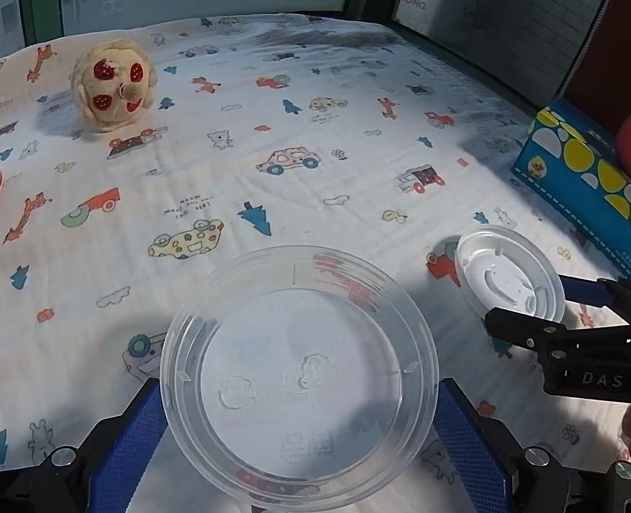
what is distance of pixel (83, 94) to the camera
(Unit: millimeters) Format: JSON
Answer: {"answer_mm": 232}
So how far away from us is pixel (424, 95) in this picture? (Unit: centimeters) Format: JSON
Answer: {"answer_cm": 43.4}
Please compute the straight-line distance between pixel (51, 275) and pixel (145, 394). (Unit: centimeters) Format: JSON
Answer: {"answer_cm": 13.8}
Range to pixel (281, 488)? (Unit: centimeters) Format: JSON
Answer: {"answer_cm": 10.3}
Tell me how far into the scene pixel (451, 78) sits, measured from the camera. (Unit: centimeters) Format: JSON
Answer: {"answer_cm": 51.6}
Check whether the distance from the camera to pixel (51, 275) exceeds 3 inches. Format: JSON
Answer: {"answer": true}
